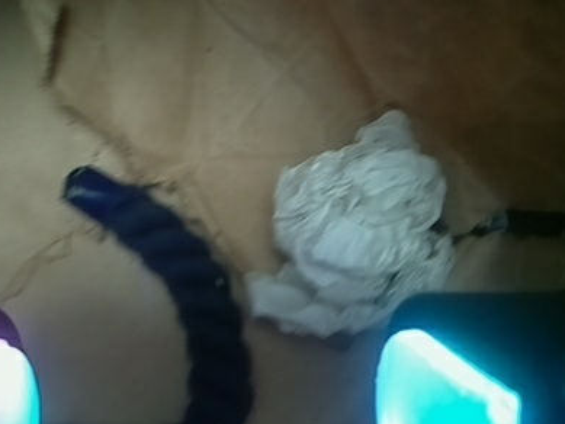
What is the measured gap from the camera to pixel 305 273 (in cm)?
11.6

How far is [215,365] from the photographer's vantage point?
13.1cm

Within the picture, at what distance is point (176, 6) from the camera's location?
0.13 meters

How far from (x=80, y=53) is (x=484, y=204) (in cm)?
12.3

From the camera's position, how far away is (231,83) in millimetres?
141

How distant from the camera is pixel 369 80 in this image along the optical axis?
0.461 feet

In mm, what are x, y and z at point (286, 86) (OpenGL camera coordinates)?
(2, 38, -145)

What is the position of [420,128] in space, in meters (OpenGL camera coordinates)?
(0.039, 0.024, -0.142)

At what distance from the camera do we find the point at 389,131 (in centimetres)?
13.3

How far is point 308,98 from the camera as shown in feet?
0.48

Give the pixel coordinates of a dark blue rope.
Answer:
(192, 299)

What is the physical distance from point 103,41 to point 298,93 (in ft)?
0.20

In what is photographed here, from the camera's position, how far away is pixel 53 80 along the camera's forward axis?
4.86 inches

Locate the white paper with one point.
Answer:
(358, 225)

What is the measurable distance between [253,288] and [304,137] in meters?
0.05
